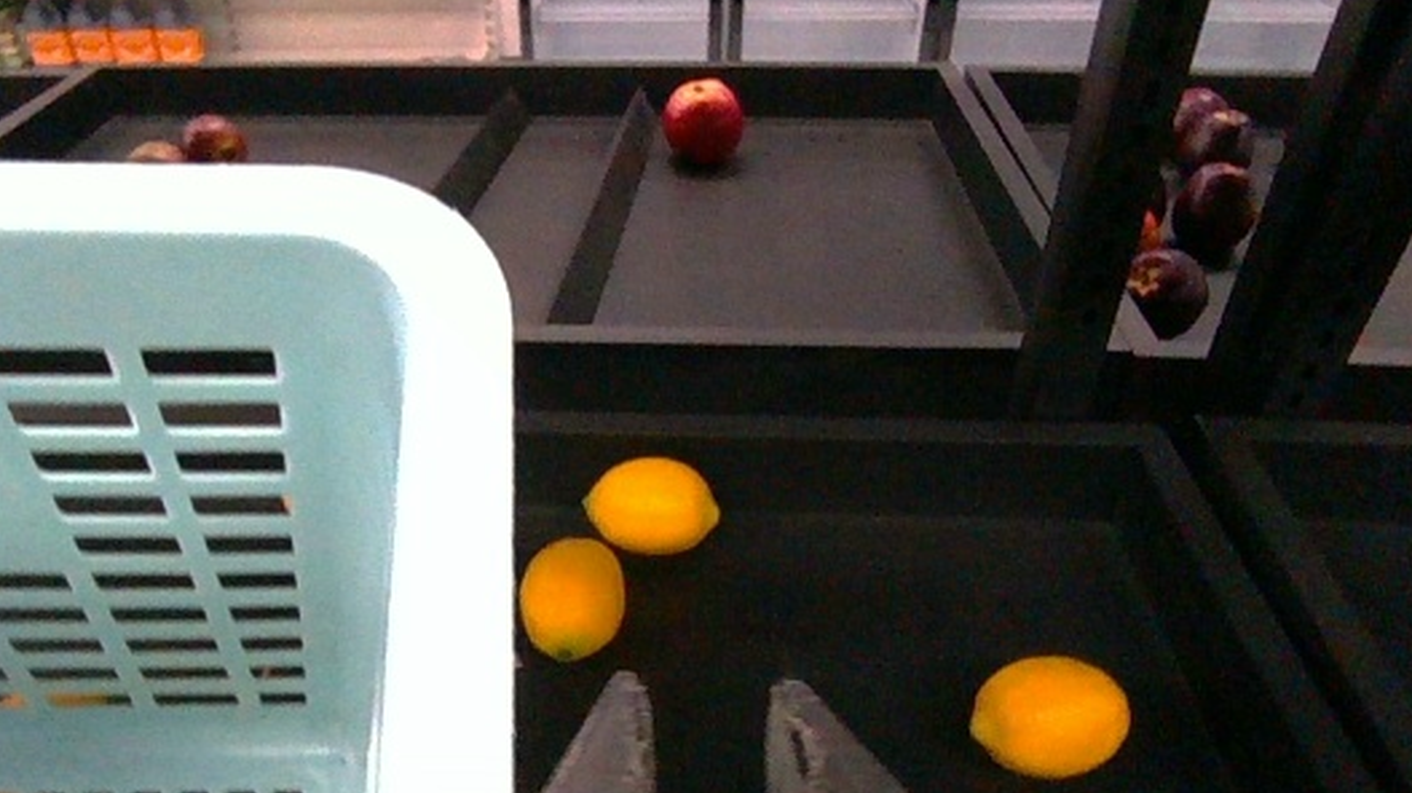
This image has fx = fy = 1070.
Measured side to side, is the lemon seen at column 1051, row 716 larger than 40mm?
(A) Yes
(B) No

(A)

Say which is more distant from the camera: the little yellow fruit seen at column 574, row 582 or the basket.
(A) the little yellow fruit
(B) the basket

(A)

